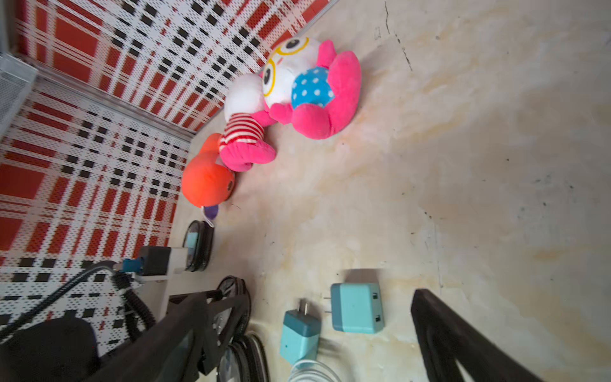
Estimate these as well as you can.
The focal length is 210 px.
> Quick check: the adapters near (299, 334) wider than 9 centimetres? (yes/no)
No.
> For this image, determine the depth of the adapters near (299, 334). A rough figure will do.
I'd estimate 9 inches.
